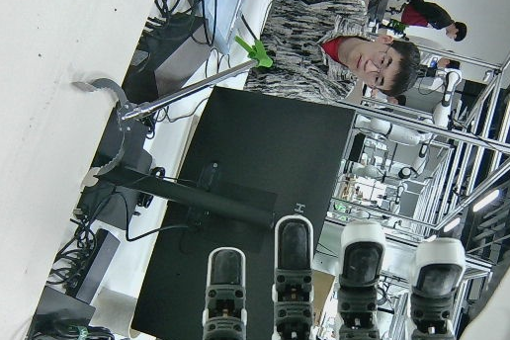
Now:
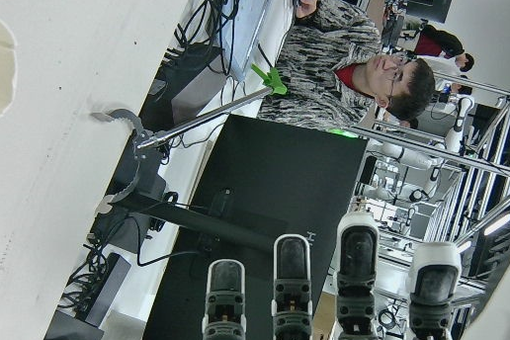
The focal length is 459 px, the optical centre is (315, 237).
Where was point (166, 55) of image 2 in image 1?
[148, 24]
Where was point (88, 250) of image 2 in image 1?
[76, 225]
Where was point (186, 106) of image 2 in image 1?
[170, 77]
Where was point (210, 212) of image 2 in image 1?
[198, 185]
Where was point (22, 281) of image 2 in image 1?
[9, 254]
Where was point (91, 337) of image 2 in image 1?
[82, 313]
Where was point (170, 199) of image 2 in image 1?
[157, 174]
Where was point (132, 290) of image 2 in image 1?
[123, 265]
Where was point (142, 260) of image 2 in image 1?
[131, 235]
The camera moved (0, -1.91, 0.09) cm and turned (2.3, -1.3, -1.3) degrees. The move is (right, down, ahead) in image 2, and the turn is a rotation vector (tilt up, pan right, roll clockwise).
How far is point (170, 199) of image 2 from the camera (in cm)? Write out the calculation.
In image 1: (157, 174)
Lens distortion: small
With the camera's turn undone = (157, 174) rotated by (-2.3, 1.3, 1.3) degrees = (171, 190)
Parallax in y = 190 - 199 = -9 px, too small to triangulate
Depth ≈ 103.2 cm
